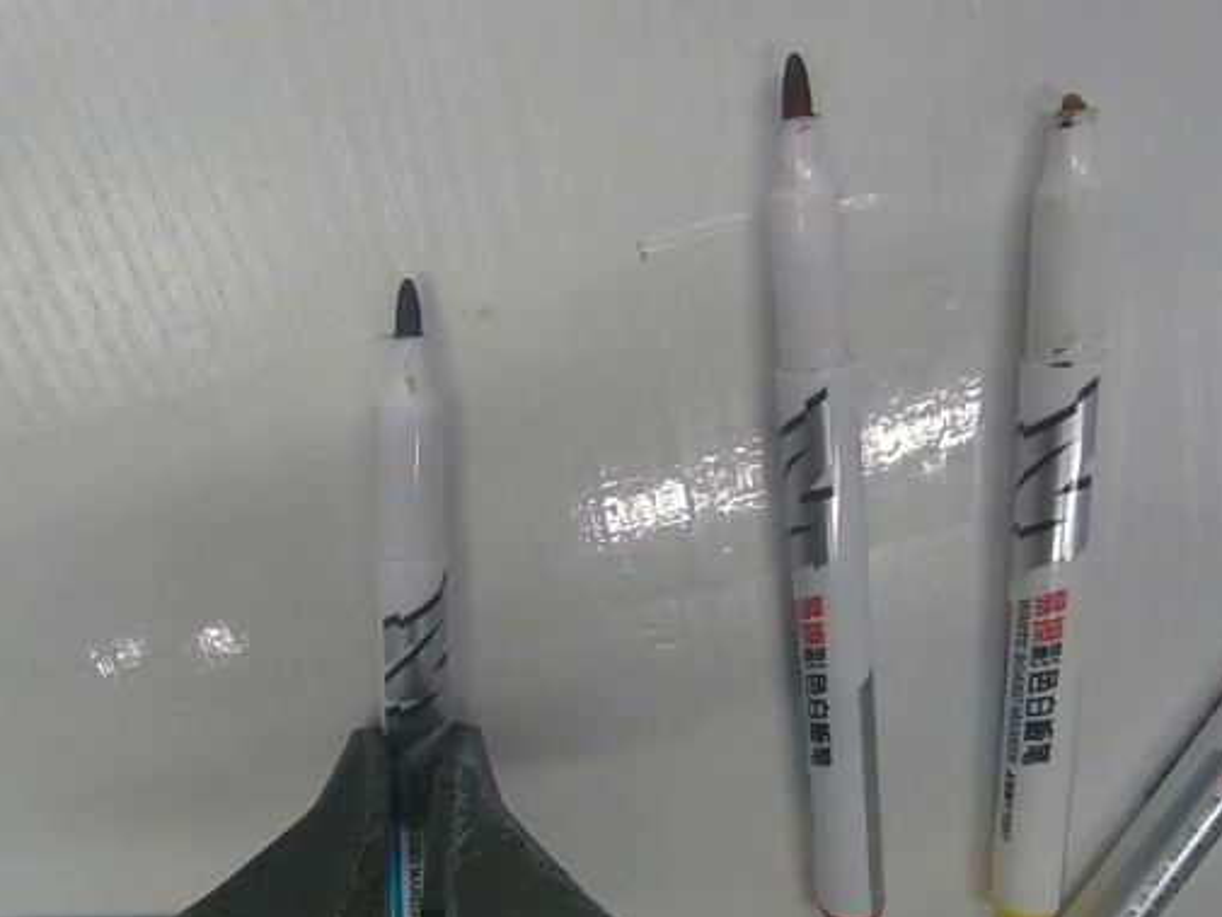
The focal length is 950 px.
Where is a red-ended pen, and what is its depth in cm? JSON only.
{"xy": [821, 533], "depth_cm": 12.6}
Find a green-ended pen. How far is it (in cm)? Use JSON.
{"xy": [1153, 860], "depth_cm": 15.3}
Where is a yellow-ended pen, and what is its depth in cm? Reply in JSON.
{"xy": [1044, 557], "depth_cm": 12.8}
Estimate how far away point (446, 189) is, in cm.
11.2
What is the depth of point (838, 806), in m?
0.15
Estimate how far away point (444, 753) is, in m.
0.13
